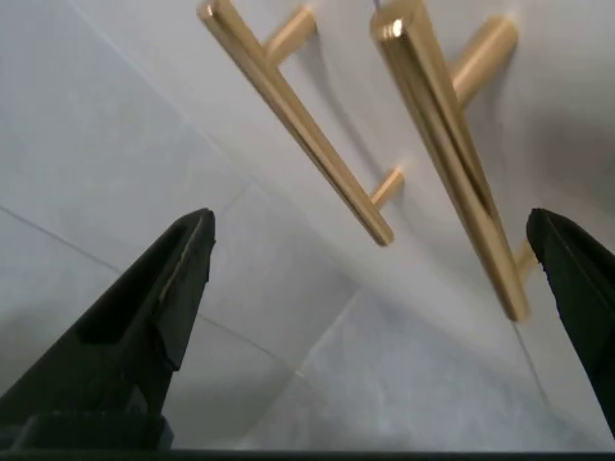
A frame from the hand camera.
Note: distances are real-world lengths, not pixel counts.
spatial distance the spot at pixel [32, 138] to the spot at pixel [190, 170]: 7 inches
the spot at pixel [538, 433] depth: 23 inches
the spot at pixel [32, 138] depth: 18 inches
nearer the camera, the spot at pixel [136, 190] or the spot at pixel [58, 122]: The spot at pixel [58, 122]
